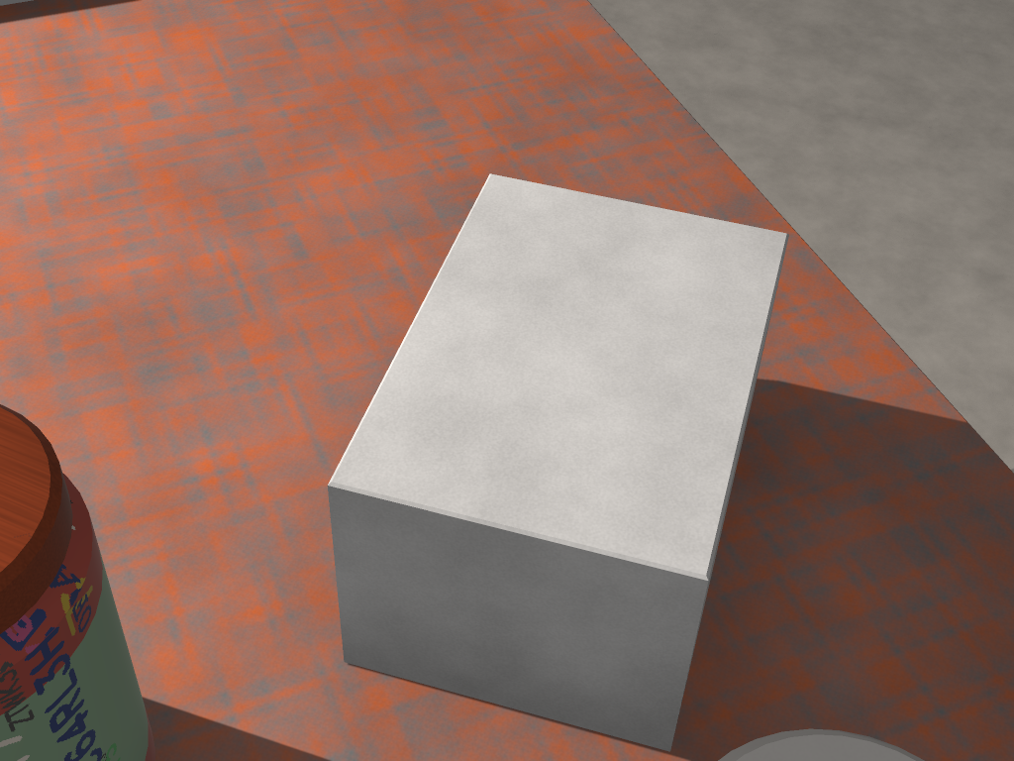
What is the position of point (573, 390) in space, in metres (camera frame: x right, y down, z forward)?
(0.018, 0.003, 0.358)

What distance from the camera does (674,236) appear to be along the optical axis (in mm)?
407

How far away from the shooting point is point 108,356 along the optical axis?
0.475 meters

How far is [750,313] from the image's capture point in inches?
15.06

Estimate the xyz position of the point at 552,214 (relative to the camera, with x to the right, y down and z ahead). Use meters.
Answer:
(0.014, -0.051, 0.412)

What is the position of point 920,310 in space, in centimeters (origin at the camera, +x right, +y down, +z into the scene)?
(46.8, -7.9, 152.5)

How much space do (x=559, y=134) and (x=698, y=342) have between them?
23.1cm

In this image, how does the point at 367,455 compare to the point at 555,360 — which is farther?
the point at 555,360

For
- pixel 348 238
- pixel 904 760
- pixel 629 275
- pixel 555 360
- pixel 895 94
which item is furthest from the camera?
pixel 895 94

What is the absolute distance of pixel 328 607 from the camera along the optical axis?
0.401 m

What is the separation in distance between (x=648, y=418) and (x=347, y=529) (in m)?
0.083

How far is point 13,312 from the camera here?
489mm

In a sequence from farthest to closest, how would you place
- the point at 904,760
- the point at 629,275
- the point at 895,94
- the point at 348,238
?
the point at 895,94 → the point at 348,238 → the point at 629,275 → the point at 904,760

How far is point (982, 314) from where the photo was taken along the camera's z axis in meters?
1.523

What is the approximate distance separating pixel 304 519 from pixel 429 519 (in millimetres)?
105

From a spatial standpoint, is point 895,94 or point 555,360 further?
point 895,94

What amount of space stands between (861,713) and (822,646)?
0.024 m

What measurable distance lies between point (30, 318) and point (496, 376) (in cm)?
21.2

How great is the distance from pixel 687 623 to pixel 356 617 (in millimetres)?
94

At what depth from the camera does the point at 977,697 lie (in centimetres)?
38.6

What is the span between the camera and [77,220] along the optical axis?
529 mm

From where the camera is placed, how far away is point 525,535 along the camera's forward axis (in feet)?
1.062

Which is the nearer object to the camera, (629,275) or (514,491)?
(514,491)
